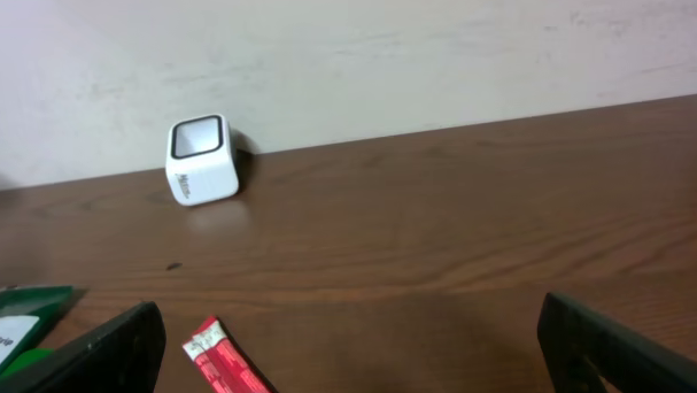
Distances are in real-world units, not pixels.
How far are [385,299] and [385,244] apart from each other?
0.243ft

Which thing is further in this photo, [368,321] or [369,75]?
[369,75]

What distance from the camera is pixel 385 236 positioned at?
39.2cm

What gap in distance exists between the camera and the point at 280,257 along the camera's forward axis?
386 millimetres

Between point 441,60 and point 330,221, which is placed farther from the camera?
point 441,60

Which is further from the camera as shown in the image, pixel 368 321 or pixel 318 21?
pixel 318 21

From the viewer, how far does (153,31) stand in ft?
1.750

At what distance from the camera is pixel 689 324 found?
257 millimetres

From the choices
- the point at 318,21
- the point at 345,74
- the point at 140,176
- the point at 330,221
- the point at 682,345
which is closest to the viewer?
the point at 682,345

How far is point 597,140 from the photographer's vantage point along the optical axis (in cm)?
49.1

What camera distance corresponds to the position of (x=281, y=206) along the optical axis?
47.4cm

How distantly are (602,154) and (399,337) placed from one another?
364 mm

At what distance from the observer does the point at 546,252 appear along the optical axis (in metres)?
0.335

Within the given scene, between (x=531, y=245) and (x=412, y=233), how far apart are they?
0.111 metres

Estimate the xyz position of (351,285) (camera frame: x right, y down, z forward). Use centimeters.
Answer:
(0.3, 8.1, 33.9)

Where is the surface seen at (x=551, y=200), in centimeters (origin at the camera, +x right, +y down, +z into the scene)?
(21.6, 0.4, 39.8)

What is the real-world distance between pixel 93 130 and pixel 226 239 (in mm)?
376

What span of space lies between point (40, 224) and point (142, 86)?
0.252 metres

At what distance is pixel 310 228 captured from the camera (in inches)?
16.73

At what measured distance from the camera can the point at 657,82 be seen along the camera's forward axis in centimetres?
55.7

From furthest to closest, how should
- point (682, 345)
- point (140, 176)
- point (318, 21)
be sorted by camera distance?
point (140, 176) > point (318, 21) > point (682, 345)

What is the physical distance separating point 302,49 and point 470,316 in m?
0.430

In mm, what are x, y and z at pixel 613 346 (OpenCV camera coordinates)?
(49, 28, 69)
